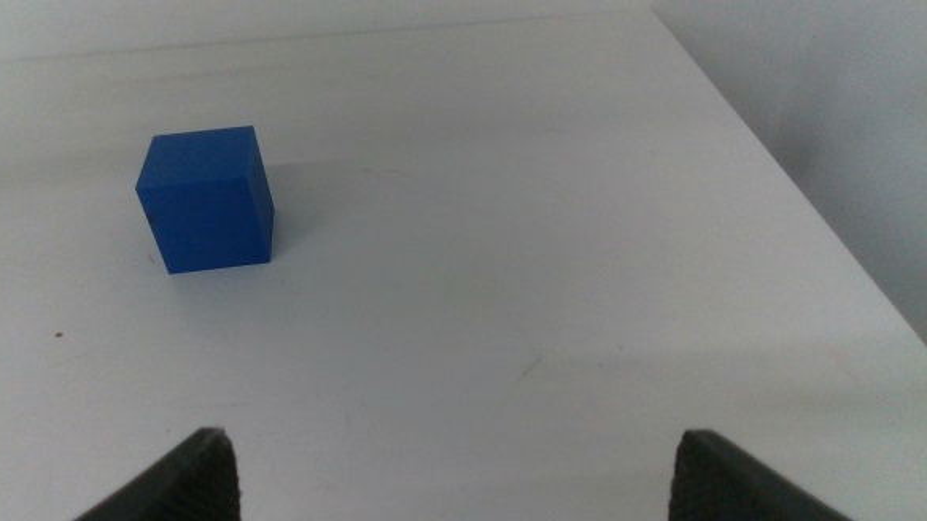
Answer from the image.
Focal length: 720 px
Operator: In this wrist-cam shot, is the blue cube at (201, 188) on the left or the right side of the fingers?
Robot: Left.
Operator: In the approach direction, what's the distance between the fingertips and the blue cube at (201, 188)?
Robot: 23.0 centimetres.
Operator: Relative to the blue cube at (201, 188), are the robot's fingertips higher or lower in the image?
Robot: Lower.
